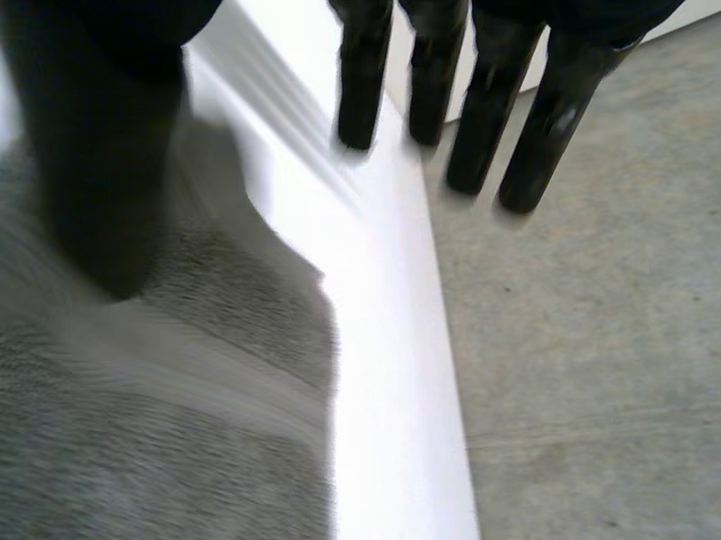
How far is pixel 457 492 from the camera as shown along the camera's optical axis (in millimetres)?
520

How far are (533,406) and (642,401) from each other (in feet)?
0.411

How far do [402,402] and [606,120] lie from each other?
0.568 metres

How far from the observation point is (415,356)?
51.7 centimetres

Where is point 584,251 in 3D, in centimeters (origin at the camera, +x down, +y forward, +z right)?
(-2.1, 63.3, 32.6)

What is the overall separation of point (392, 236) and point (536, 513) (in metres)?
0.380

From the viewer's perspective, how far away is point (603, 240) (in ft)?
2.055

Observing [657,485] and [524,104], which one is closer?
[657,485]

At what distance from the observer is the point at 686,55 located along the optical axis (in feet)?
2.234

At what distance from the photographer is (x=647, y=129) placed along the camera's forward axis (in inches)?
26.07

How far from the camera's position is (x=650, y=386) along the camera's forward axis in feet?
1.738

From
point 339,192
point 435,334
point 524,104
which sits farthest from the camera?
point 524,104

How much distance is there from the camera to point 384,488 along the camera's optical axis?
1.205 feet

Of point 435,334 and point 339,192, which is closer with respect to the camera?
point 339,192

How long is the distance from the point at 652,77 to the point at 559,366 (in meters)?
0.486

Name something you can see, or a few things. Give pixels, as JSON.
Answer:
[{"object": "towel", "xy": [135, 450]}]

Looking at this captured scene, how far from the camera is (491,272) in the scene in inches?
27.11

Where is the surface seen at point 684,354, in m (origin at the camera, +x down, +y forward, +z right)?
(0.106, 0.526, 0.393)
